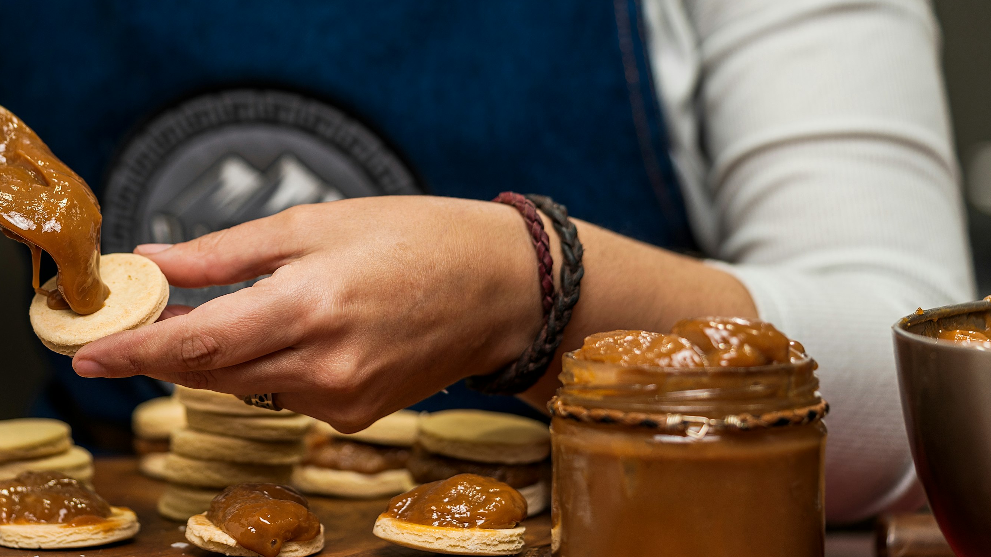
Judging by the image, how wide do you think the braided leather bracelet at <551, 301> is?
The braided leather bracelet at <551, 301> is roughly 11 millimeters across.

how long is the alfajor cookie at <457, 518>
Judging from the image, the alfajor cookie at <457, 518> is about 48 millimeters long.

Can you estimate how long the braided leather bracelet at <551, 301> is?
In real life, the braided leather bracelet at <551, 301> is about 64 millimeters long.

